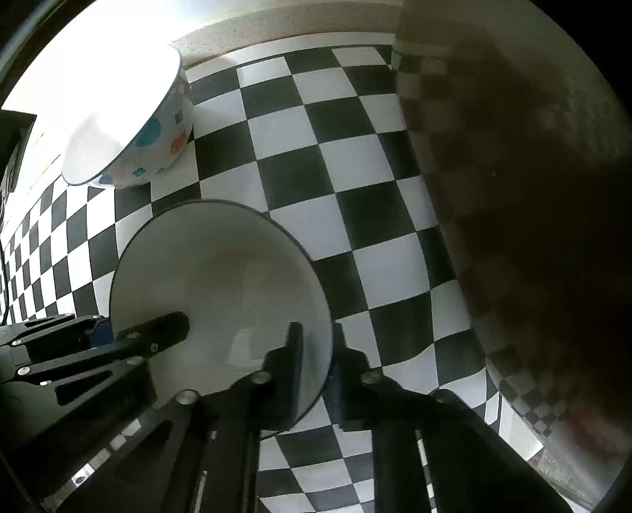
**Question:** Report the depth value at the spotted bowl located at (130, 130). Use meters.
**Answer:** About 0.083 meters from the camera.

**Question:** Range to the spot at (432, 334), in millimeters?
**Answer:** 141 millimeters or so.

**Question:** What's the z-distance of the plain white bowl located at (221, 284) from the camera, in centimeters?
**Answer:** I'd say 13.4 centimeters.

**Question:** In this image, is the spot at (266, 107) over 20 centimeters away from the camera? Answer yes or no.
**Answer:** No

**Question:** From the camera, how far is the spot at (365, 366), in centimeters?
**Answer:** 8.4 centimeters from the camera.

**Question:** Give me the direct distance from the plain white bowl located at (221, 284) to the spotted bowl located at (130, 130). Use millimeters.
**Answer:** roughly 105 millimeters

